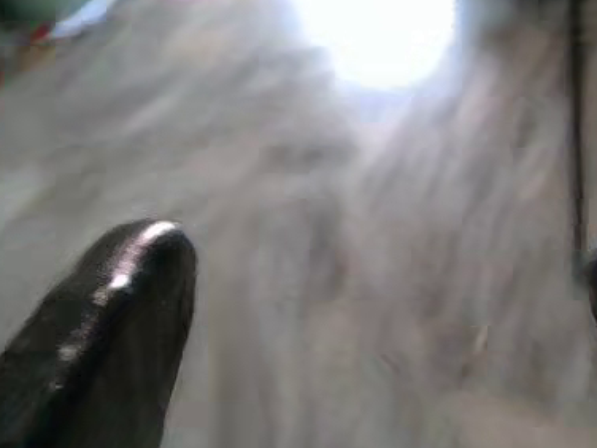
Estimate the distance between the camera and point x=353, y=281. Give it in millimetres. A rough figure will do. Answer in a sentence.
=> The depth is 1018 mm.
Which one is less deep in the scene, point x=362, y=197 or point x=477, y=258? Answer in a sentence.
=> Point x=477, y=258 is closer to the camera.
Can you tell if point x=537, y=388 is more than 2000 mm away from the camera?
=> Nope.
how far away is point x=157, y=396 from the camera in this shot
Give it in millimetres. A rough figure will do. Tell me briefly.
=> 90 mm or so.
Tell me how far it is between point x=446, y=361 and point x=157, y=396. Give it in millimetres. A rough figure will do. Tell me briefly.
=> About 841 mm.
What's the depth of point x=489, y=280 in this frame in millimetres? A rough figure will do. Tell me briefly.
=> 951 mm or so.
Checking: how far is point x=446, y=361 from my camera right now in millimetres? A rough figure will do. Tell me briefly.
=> Roughly 883 mm from the viewpoint.
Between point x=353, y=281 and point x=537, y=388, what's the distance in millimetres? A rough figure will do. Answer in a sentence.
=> It comes to 321 mm.
